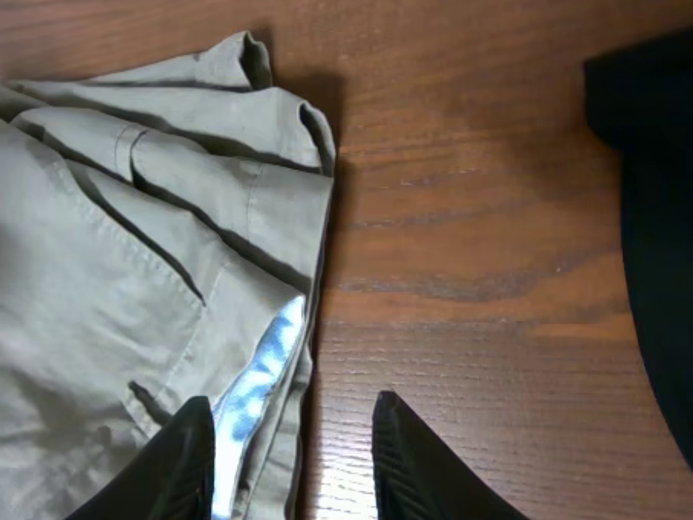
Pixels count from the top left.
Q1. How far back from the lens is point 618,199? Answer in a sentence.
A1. It's roughly 8.2 in from the lens.

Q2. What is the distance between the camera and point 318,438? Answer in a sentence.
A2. It's about 9.6 in away.

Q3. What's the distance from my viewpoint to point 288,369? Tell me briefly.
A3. Roughly 9.2 in.

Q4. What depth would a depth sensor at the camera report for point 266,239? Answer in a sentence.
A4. Its depth is about 9.4 in.

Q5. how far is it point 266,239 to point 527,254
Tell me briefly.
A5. About 4.6 in, straight-line.

